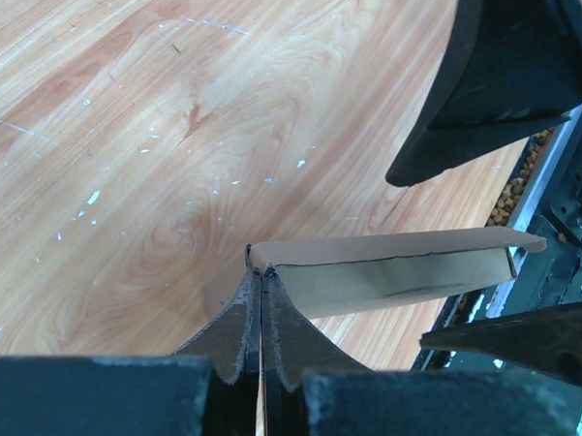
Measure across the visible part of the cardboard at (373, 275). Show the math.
Physical size ≈ 3.0 cm
Endpoints: (371, 235), (376, 308)
Apparent size = √((376 - 371)² + (308 - 235)²) = 73 px
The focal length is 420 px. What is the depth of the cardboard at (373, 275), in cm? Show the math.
Distance = focal length · physical size / apparent size = 420 · 3.0 / 73 = 17.3 cm
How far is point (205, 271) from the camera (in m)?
0.233
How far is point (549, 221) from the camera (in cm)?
34.0
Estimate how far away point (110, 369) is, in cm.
3.3
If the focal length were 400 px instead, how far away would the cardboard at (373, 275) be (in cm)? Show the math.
Distance = focal length · physical size / apparent size = 400 · 3.0 / 73 = 16.4 cm
